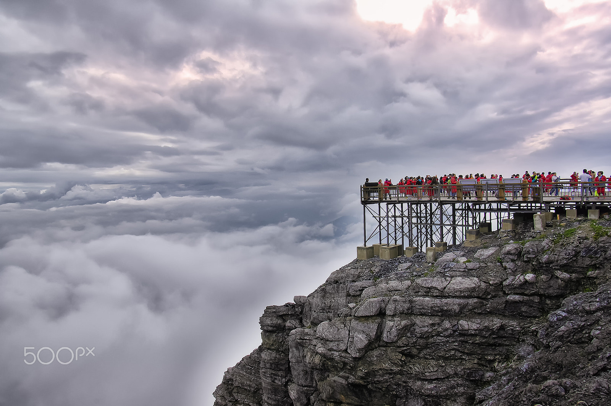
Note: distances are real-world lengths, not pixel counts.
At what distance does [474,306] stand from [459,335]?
2088 mm

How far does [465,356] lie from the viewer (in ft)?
67.6

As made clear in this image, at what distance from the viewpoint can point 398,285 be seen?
25.1 meters

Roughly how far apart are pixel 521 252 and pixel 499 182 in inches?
343

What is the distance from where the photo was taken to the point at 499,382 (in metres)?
18.5

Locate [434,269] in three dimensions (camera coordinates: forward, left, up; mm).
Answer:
(26203, -9926, -5102)

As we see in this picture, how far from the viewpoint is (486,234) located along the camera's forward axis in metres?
32.0

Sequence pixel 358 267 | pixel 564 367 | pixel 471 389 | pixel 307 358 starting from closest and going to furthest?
1. pixel 564 367
2. pixel 471 389
3. pixel 307 358
4. pixel 358 267

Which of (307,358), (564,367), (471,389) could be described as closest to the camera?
(564,367)

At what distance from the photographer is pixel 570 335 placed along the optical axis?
16953 mm

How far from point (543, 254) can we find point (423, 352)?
988 centimetres

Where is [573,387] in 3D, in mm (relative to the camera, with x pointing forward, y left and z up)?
(14344, -11276, -7737)

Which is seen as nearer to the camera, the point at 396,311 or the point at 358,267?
the point at 396,311

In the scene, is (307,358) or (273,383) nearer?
(307,358)

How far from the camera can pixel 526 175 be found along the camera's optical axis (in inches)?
1289

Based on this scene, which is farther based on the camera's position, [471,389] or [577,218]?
[577,218]

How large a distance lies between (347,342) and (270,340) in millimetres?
14942

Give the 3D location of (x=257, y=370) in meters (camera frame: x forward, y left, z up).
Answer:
(36.62, 5.18, -17.99)

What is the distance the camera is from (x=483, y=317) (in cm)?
2120

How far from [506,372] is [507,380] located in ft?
3.78

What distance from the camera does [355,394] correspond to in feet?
74.0

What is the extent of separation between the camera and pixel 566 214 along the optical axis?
27188 millimetres

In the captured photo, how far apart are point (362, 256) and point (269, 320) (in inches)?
470
